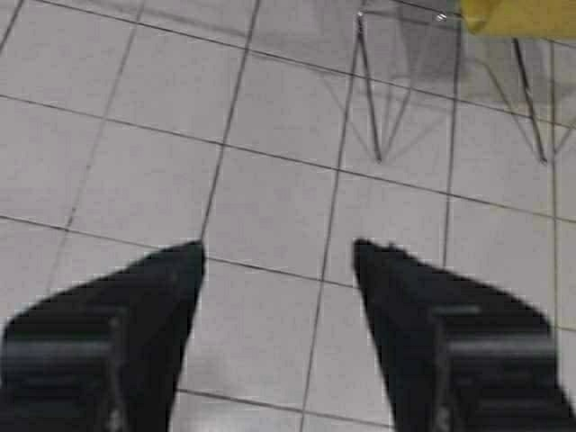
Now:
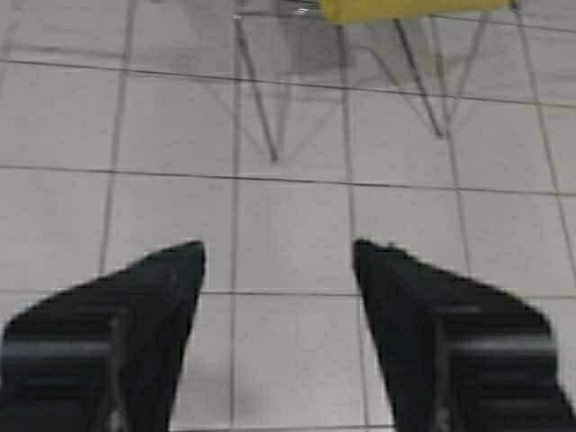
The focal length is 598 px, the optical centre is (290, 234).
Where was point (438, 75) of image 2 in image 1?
[551, 101]
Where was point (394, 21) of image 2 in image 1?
[513, 41]
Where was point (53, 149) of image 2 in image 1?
[170, 115]
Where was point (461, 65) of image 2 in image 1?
[575, 94]
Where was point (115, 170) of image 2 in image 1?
[226, 143]
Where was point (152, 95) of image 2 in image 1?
[269, 78]
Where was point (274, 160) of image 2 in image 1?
[377, 160]
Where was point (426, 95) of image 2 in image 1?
[535, 120]
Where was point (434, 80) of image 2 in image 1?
[546, 106]
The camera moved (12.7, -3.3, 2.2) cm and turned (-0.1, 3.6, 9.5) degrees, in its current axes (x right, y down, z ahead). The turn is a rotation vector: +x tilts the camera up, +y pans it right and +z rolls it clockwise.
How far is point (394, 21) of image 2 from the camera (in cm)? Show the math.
Match in image 1: (513, 41)
Lens distortion: small
Corrected for the turn = (513, 41) rotated by (0.1, -3.6, -9.5) degrees = (437, 13)
Shift in x = 437 − 394 = 43 px
Pixels from centre = 437 − 290 = 147 px
Depth = (focal length × move right − pixels from centre × move ahead) ÷ shift = (598 × 12.7 − 147 × 2.2) ÷ 43 = (7594.6 − 323.4) ÷ 43 = 7271.2 ÷ 43 = 169.1 cm
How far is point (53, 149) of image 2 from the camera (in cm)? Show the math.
Match in image 1: (170, 115)
Lens distortion: small
Corrected for the turn = (170, 115) rotated by (0.1, -3.6, -9.5) degrees = (112, 137)
Shift in x = 112 − 53 = 59 px
Pixels from centre = 112 − 290 = -178 px
Depth = (focal length × move right − pixels from centre × move ahead) ÷ shift = (598 × 12.7 − (-178) × 2.2) ÷ 59 = (7594.6 − (-391.6)) ÷ 59 = 7986.2 ÷ 59 = 135.4 cm
